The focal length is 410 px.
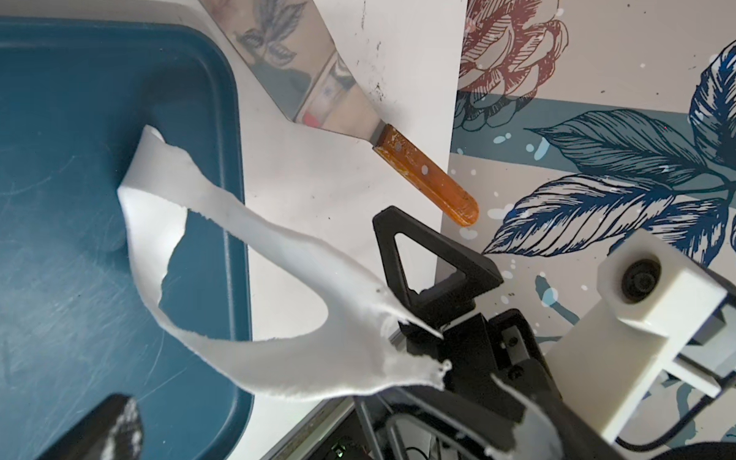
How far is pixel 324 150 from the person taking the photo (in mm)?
327

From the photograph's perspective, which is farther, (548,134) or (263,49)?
(548,134)

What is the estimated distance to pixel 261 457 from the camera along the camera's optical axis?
0.36 m

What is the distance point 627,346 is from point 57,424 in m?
0.26

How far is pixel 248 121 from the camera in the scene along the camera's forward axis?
254 mm

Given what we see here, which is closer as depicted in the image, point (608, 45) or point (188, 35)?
point (188, 35)

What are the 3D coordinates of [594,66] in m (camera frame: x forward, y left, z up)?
(0.499, -0.270, 0.186)

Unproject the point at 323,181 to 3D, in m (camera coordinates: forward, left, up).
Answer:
(0.335, 0.038, 0.039)

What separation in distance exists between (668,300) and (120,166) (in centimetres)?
23.8

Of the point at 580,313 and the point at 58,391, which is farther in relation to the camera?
the point at 580,313

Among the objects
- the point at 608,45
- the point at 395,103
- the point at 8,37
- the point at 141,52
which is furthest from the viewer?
the point at 608,45

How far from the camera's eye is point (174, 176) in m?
0.18

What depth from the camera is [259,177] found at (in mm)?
275

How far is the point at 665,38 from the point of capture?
0.46m

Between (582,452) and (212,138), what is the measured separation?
0.696ft

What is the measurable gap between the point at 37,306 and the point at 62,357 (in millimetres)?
29

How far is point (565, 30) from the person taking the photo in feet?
1.65

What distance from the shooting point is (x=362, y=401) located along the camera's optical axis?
14.0 centimetres

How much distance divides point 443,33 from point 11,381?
1.478 ft

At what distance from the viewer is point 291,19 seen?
0.26 meters

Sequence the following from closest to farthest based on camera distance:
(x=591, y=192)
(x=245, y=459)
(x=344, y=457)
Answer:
(x=245, y=459)
(x=344, y=457)
(x=591, y=192)

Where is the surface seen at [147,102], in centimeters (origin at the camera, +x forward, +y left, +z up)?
(19.1, 11.0, 5.9)

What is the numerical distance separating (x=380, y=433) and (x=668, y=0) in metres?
0.53
